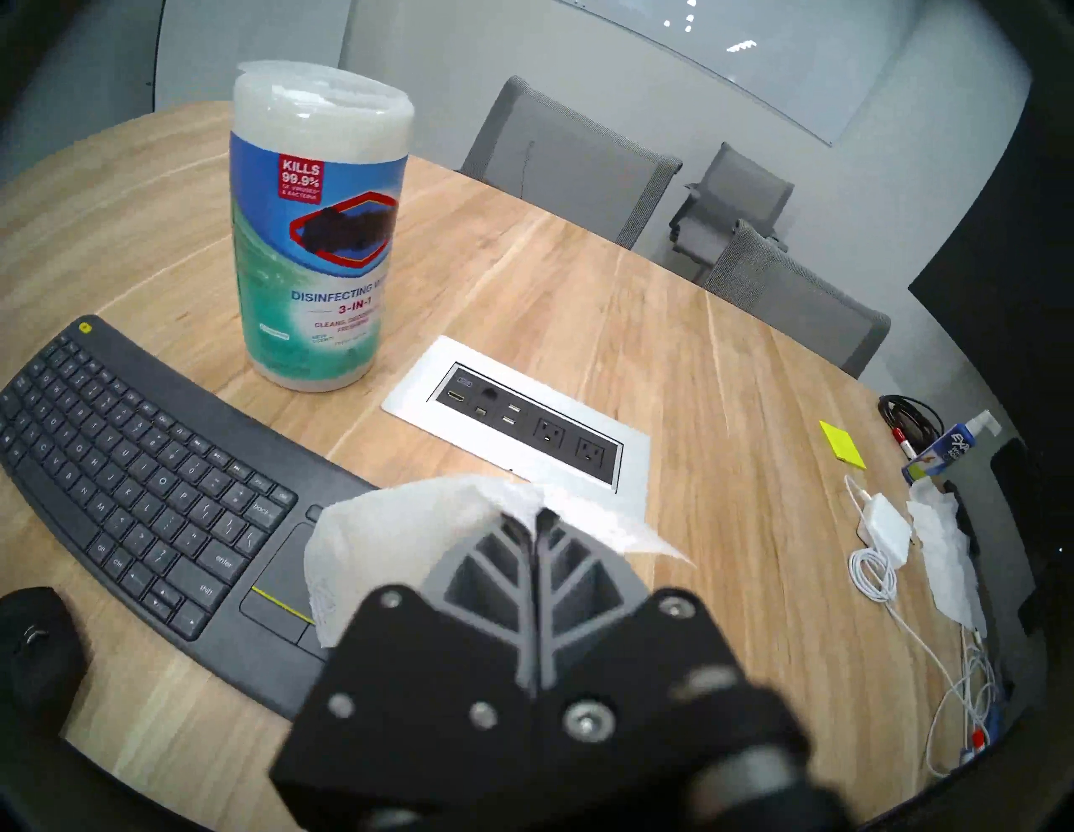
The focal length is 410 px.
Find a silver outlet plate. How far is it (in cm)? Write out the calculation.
Position in the image: (412, 400)
Edges: (409, 370), (647, 487)
Size in the image = √((647 - 409)² + (487 - 370)²) = 265 px
Real size ≈ 24.8 cm
Distance from the camera = focal length · real size / size in the image = 410 · 24.8 / 265 = 38.4 cm
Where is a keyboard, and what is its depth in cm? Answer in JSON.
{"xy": [188, 507], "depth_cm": 21.1}
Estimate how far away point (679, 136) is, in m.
1.980
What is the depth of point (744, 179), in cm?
193.5
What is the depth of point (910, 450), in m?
0.695
